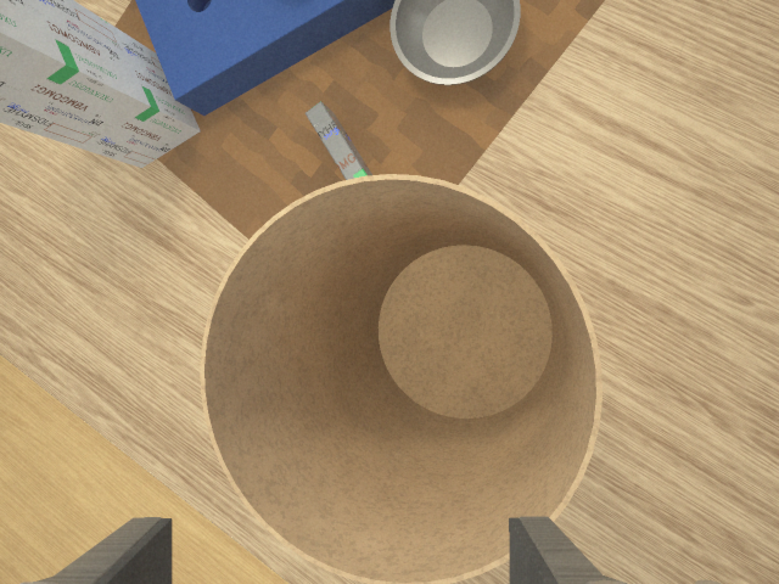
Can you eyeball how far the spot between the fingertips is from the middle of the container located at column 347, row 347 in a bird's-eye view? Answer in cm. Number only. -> 3.0
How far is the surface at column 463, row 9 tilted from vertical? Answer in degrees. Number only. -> 90
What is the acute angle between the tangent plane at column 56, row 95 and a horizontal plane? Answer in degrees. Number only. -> 90
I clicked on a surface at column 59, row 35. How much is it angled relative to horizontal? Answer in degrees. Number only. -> 90
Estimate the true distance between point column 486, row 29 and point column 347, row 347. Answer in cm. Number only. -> 24.0
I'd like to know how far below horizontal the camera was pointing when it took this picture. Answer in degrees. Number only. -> 76
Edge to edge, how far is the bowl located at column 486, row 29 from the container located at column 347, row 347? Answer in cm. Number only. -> 10.4
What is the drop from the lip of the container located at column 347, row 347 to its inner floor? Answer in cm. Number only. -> 22.1
